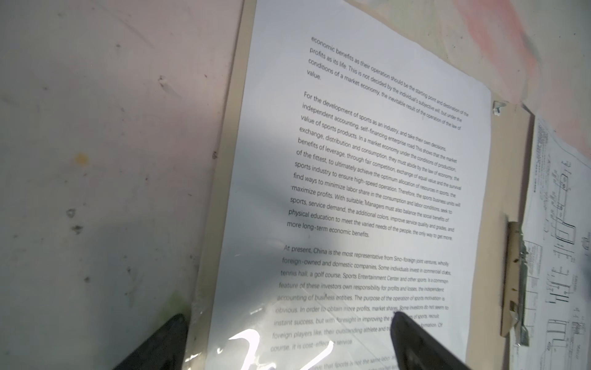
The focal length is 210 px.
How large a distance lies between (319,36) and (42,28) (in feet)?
0.401

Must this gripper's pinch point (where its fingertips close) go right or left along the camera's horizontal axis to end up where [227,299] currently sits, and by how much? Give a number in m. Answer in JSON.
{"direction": "left", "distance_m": 0.029}

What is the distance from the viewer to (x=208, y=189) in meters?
0.100

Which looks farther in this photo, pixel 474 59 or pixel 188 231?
pixel 474 59

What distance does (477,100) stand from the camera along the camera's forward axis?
0.186m

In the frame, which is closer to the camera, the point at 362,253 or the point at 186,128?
the point at 186,128

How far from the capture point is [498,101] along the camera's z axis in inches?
7.88

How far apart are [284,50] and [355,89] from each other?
0.163 feet

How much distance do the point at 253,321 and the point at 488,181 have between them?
0.766ft

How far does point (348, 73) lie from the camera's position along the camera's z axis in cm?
12.9

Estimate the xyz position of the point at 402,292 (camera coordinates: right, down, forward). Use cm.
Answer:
(8.3, 6.2, 14.9)

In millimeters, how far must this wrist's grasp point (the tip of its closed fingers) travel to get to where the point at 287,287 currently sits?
21

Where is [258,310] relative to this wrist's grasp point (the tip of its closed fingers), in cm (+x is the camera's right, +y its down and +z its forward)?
(-1.5, 0.3, 1.4)

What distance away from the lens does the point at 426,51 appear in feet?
0.522

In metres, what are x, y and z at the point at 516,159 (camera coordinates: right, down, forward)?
(0.236, -0.040, 0.214)

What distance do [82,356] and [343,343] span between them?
0.128 metres

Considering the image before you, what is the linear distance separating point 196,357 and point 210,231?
0.054 meters

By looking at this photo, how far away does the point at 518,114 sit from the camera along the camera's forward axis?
8.49 inches

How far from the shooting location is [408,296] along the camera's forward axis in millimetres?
151

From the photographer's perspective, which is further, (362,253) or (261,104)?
(362,253)

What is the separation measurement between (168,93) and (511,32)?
32.6cm

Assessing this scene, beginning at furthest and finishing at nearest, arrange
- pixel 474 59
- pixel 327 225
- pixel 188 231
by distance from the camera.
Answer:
1. pixel 474 59
2. pixel 327 225
3. pixel 188 231

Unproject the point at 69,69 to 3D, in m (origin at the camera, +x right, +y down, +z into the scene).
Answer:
(-0.086, -0.048, 0.081)

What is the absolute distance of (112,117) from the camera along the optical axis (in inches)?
3.40

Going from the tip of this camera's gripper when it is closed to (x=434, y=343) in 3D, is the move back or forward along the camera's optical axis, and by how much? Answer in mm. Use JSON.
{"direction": "back", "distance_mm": 21}

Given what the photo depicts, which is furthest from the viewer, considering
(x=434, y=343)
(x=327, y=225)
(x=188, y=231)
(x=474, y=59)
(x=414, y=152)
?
(x=474, y=59)

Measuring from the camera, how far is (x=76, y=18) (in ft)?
0.270
